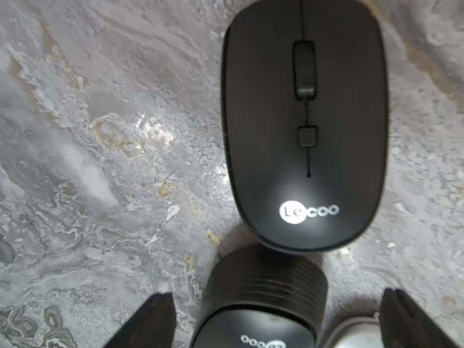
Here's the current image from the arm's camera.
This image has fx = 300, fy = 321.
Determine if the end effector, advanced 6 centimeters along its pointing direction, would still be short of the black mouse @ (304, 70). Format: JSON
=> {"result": false}
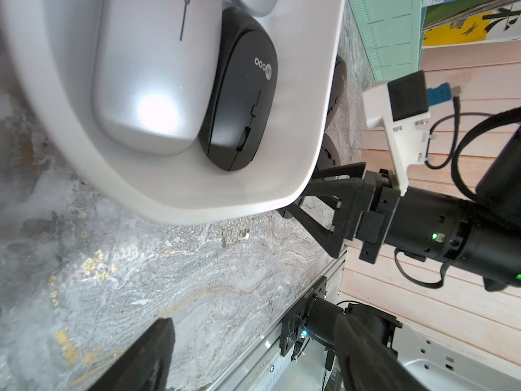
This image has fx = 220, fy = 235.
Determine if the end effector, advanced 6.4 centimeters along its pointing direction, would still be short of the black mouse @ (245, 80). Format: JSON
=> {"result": true}
